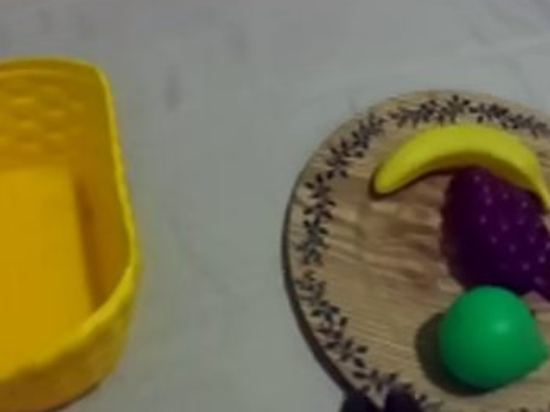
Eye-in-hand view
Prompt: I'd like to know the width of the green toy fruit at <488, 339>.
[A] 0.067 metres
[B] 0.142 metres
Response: A

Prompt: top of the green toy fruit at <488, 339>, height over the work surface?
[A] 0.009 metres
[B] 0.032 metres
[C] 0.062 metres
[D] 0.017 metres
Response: C

